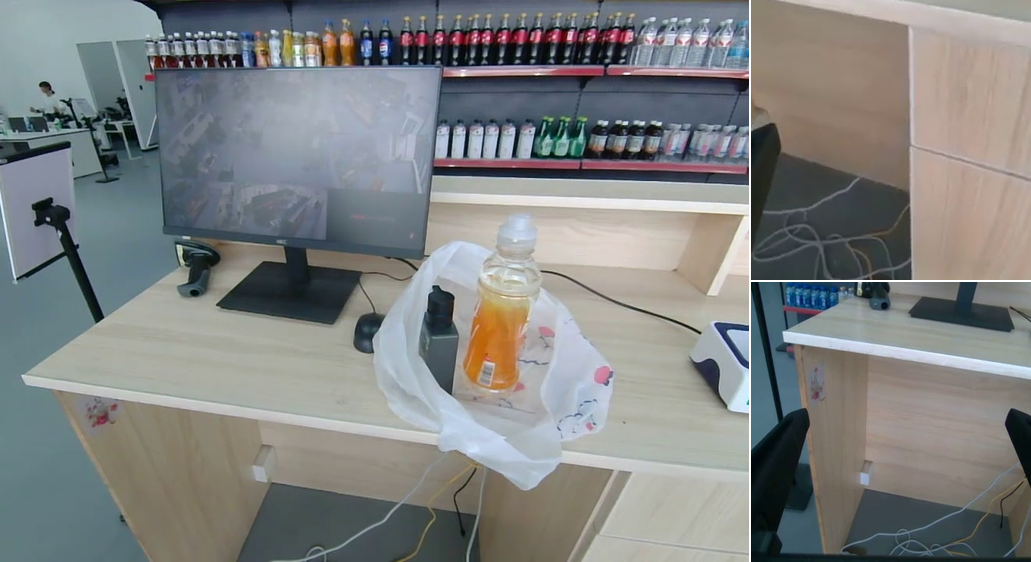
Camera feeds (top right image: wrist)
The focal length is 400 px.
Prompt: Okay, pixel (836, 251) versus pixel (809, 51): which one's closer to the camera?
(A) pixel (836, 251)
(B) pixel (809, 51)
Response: (B) pixel (809, 51)

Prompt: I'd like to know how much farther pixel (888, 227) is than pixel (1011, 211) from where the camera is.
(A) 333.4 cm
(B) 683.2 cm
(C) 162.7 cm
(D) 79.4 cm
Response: (D) 79.4 cm

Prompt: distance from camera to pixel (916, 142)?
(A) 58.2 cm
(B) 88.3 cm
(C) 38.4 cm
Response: (C) 38.4 cm

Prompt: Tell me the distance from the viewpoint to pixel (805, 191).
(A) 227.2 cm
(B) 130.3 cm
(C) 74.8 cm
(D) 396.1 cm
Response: (B) 130.3 cm

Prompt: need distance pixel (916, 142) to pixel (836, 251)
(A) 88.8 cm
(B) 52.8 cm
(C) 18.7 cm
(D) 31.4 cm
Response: (A) 88.8 cm

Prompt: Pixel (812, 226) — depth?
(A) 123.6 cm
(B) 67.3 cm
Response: (A) 123.6 cm

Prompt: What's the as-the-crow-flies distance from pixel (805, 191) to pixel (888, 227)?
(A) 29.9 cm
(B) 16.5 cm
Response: (A) 29.9 cm

